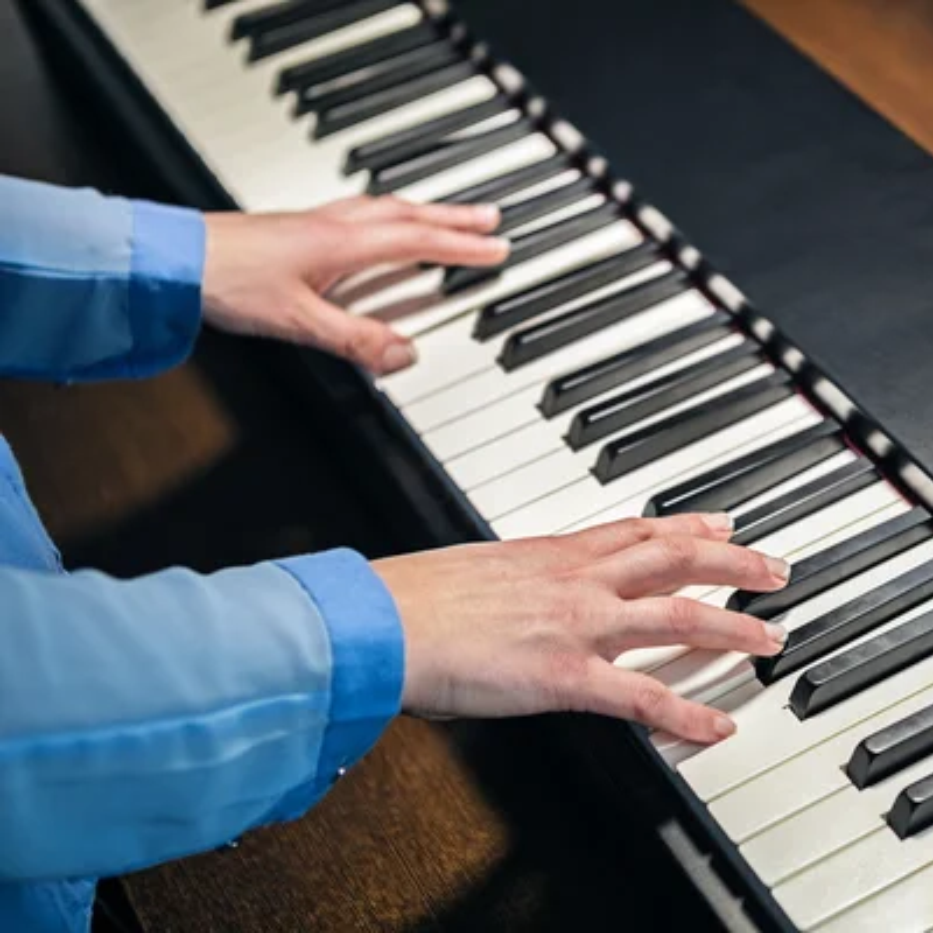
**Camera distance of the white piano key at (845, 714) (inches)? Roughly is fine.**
About 40 in.

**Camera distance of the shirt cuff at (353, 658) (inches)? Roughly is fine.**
About 39 in.

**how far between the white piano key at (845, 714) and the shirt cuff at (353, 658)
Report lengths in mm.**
Around 176 mm.

